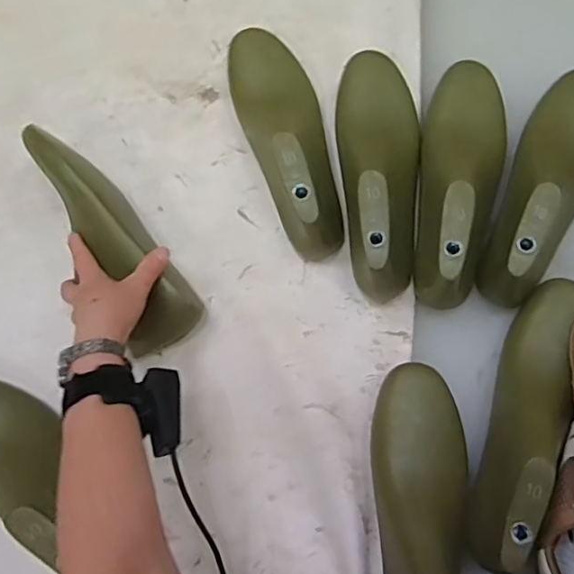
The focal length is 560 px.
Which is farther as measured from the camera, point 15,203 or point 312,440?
point 15,203

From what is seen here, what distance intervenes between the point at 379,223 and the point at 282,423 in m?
0.216

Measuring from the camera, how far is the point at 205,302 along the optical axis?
1.967 feet

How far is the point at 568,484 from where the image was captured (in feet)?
1.475

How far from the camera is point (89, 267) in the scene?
1.813ft

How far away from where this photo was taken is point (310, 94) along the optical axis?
623 mm

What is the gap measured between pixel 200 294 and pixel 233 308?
0.127ft

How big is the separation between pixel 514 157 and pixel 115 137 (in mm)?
447

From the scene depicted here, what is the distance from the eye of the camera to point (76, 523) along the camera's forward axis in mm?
372

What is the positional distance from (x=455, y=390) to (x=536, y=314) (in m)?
0.110

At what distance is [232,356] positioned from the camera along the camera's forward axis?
0.581 metres

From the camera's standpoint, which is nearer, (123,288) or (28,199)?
(123,288)

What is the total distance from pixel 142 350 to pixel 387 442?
10.33 inches

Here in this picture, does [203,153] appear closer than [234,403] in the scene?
No

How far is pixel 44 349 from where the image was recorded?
612 millimetres

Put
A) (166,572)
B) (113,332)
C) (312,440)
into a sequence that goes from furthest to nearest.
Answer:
(312,440), (113,332), (166,572)

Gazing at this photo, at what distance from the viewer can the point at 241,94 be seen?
1.992 feet

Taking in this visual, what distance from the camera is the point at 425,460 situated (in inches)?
18.96

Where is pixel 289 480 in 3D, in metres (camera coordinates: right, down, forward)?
(0.003, 0.187, 0.540)

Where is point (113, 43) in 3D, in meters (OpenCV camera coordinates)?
(-0.208, -0.295, 0.717)

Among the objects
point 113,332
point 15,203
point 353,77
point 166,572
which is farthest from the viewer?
point 15,203

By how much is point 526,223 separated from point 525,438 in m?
0.189

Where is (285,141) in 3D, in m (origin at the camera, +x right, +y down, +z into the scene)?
(-0.001, -0.134, 0.527)
